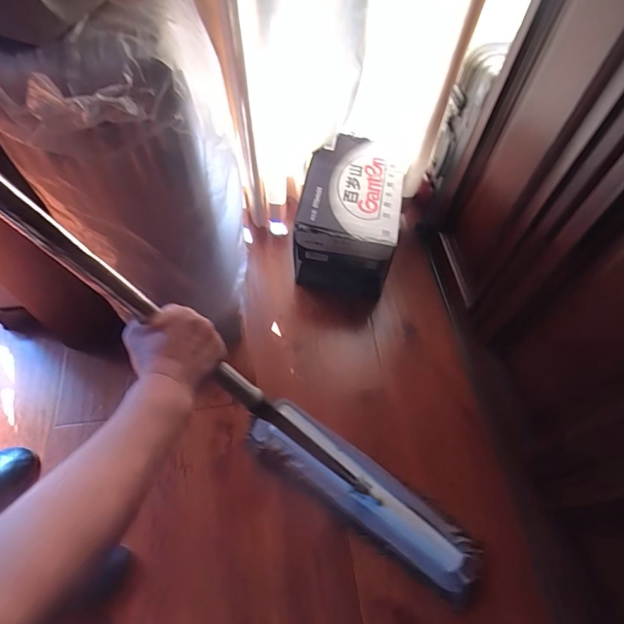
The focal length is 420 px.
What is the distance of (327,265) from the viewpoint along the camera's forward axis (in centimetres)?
114.0

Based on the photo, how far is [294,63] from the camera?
1168 mm

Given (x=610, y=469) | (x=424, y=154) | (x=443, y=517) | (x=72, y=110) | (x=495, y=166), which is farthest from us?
(x=424, y=154)

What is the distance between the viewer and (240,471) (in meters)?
0.983

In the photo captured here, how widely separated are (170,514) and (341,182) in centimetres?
92.1

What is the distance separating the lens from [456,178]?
117.3 cm

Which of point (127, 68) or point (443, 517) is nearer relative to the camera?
point (127, 68)

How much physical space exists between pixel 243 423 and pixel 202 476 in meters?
0.153

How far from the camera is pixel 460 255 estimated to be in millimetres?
1162

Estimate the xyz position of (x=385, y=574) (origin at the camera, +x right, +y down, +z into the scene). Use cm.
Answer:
(15.5, 55.5, 87.9)

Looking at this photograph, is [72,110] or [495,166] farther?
[495,166]

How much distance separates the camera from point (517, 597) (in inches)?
31.36

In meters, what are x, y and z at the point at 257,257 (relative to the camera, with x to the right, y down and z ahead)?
(-0.175, -0.172, 1.342)

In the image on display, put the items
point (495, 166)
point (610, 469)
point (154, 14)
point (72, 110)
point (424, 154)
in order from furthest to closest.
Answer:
point (424, 154) → point (495, 166) → point (610, 469) → point (154, 14) → point (72, 110)

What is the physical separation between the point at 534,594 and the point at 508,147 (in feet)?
3.137

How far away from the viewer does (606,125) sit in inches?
24.98

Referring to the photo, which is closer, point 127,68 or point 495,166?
point 127,68

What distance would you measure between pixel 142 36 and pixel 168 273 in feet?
1.217

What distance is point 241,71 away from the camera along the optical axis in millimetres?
920

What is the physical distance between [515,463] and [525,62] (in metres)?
0.837

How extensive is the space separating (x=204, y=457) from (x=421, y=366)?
601 mm

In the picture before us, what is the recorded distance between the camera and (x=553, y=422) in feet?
2.801

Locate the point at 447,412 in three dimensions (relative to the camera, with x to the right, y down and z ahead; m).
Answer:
(0.338, 0.253, 1.050)
